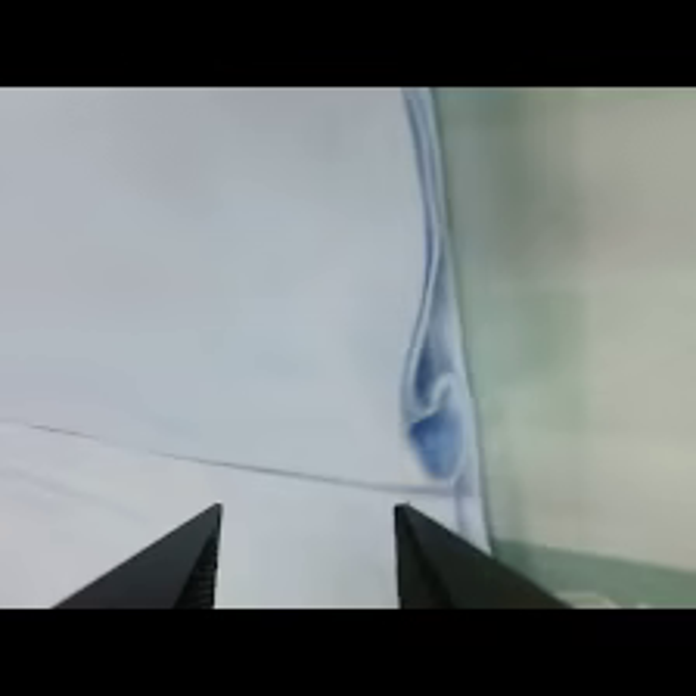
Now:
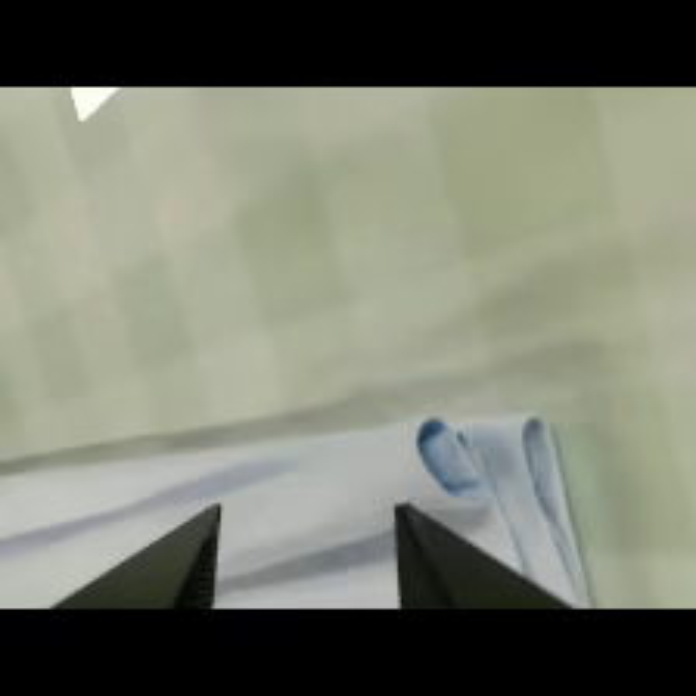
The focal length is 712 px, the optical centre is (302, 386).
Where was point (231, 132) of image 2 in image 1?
out of view
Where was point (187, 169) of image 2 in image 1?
out of view
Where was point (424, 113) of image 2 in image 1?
out of view
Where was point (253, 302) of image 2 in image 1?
out of view
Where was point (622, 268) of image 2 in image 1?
out of view
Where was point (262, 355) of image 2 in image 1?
out of view
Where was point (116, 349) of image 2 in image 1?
out of view
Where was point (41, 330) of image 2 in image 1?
out of view
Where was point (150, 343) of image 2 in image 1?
out of view
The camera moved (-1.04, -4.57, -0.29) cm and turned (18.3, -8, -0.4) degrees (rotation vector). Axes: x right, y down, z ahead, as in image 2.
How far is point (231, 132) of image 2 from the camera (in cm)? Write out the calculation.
Match in image 1: out of view, so can't triangulate
Estimated depth: about 22.8 cm
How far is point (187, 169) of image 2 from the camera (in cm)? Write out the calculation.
Match in image 1: out of view, so can't triangulate
Estimated depth: about 24.5 cm
